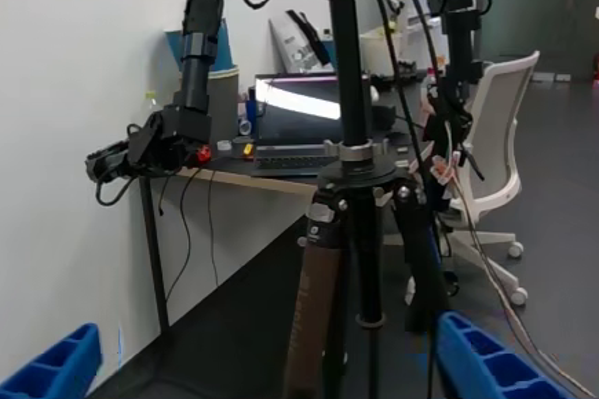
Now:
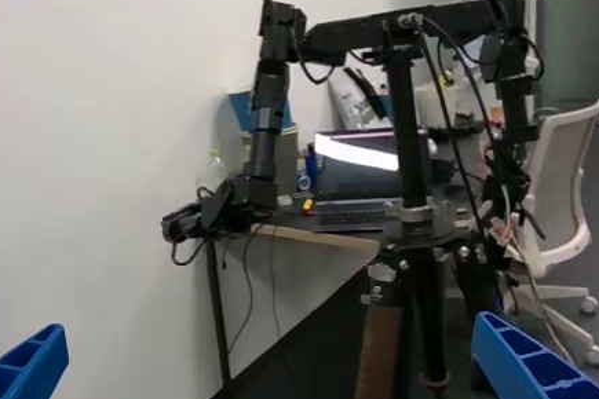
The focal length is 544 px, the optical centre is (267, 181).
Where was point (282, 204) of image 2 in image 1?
[222, 149]
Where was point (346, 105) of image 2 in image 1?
[288, 49]
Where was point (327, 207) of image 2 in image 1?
[267, 151]
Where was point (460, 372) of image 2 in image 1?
[396, 313]
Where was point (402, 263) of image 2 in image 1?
[341, 203]
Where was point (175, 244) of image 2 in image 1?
[100, 183]
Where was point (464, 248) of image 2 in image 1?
[404, 188]
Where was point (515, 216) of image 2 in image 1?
[457, 155]
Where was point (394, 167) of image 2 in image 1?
[336, 115]
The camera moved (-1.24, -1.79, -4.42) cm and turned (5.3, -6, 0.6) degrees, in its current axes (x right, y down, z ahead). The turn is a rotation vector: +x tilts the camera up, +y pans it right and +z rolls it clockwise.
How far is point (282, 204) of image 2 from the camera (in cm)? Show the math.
Same point in image 1: (222, 149)
Lens distortion: small
Corrected for the turn = (222, 149) rotated by (-5.3, 6, -0.6) degrees = (279, 200)
Disparity in y = 200 - 204 = -4 px, too small to triangulate
Estimated depth ≈ 180.2 cm
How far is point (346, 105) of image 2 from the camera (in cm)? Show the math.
Same point in image 1: (288, 49)
Lens distortion: small
Corrected for the turn = (288, 49) rotated by (-5.3, 6, -0.6) degrees = (344, 100)
Disparity in y = 100 - 105 = -5 px, too small to triangulate
Estimated depth ≈ 242.3 cm
